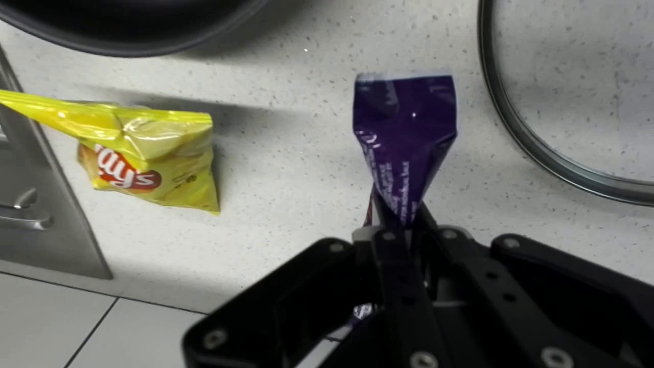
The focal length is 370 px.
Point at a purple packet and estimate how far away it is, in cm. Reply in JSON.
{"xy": [405, 105], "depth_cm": 14.4}
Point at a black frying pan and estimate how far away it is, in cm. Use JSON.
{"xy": [128, 28], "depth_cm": 23.0}
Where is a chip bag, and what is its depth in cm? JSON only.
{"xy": [144, 150], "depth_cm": 22.7}
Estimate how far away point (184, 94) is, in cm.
29.5
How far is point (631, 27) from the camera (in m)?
0.21
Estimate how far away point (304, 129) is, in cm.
29.0
